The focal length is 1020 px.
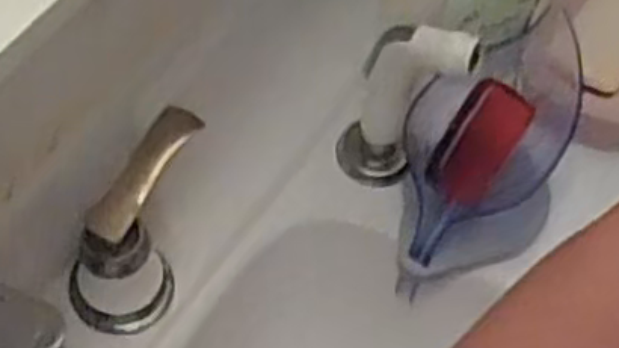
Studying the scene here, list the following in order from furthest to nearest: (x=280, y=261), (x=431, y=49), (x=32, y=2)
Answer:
(x=280, y=261)
(x=431, y=49)
(x=32, y=2)

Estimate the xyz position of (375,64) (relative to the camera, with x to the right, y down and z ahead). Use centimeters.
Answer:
(3.9, -6.6, 62.5)

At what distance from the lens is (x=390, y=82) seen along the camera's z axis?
0.629 m

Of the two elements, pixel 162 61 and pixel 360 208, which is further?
pixel 360 208

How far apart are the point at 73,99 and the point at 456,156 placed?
9.26 inches

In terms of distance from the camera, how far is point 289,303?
2.210 ft

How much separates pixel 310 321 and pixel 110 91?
0.204 m

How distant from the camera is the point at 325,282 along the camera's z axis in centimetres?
68.0

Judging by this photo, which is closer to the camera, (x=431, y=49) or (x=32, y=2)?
(x=32, y=2)

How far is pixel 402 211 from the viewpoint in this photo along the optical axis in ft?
2.268

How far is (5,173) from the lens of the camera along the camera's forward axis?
553 millimetres

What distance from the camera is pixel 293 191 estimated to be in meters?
0.688

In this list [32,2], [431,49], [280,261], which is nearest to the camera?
[32,2]

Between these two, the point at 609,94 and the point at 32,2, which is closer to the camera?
the point at 32,2

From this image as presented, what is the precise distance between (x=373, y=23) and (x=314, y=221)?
8.29 inches

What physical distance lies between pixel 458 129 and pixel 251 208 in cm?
14.3

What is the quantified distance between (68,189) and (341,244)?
189mm

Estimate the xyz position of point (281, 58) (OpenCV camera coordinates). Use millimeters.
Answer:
(-21, -84, 742)

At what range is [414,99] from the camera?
2.112 ft

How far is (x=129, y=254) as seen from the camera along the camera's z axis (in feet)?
1.852

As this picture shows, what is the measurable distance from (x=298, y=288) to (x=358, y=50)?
0.713 ft

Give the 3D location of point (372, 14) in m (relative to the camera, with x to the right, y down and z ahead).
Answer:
(0.049, -0.127, 0.819)

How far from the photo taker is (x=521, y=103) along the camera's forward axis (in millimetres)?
645
